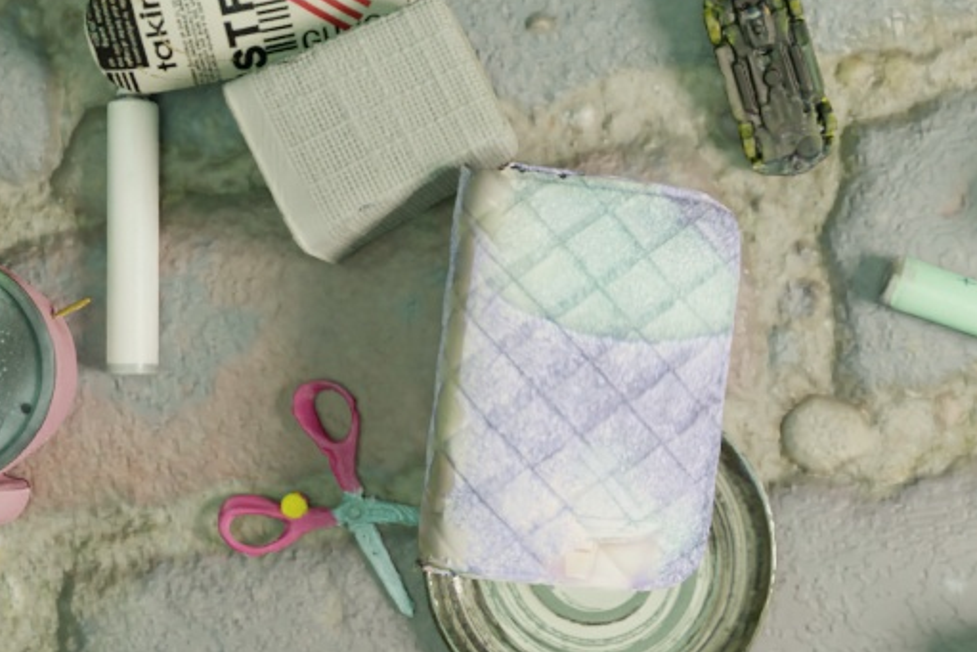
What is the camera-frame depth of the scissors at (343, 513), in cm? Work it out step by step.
Opposite edges: (217, 529), (414, 604)
Real size parallel to the image plane ≈ 10.8 cm
Size in pixels = √((414 - 217)² + (604 - 529)²) = 211 px
Focal length ≈ 1750 px
Distance = focal length · real size / size in pixels = 1750 · 10.8 / 211 = 89.6 cm
